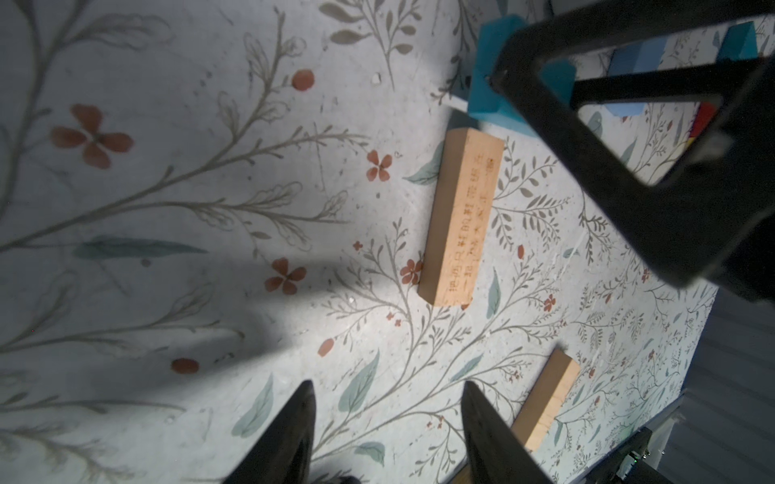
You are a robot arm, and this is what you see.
The tan wood block at (472, 155) lies to the gripper's right.
Aligning the fingers with the tan wood block at (472, 155), as seen in the wrist camera, takes a vertical move of 3 in up.
The tan wood block at (472, 155) is at a depth of 5 in.
